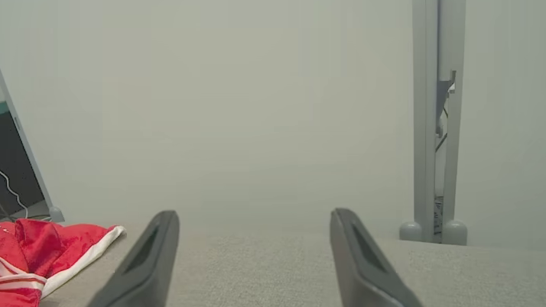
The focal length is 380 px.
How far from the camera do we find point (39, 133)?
92.9 centimetres

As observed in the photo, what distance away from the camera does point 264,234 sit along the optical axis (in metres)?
0.46

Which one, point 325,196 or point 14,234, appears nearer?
point 14,234

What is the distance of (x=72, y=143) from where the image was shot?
2.950 ft

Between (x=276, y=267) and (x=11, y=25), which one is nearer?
(x=276, y=267)

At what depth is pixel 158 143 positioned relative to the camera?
809 mm

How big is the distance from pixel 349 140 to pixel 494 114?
218 mm

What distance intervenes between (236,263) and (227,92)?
1.338 ft

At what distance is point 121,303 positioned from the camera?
0.231 ft

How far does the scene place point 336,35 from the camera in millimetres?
627

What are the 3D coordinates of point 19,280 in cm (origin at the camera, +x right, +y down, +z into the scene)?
(-24.2, 12.1, 33.0)

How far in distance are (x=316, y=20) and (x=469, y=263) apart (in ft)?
1.44

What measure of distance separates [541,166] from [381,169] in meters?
0.23

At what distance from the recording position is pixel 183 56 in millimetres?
728

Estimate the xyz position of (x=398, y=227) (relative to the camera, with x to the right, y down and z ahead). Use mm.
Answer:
(224, 135, 682)

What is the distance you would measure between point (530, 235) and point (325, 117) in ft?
1.26

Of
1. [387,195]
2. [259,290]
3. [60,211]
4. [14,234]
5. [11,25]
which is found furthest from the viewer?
[60,211]

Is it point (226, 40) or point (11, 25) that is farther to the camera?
point (11, 25)

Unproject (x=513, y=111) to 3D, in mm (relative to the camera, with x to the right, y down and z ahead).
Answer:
(354, -62, 579)

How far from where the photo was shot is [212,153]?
2.520 feet

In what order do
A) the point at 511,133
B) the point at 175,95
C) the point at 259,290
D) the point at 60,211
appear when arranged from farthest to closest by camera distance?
the point at 60,211, the point at 175,95, the point at 511,133, the point at 259,290

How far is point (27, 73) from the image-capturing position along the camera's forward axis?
0.88 m

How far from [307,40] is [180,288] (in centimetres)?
45.7
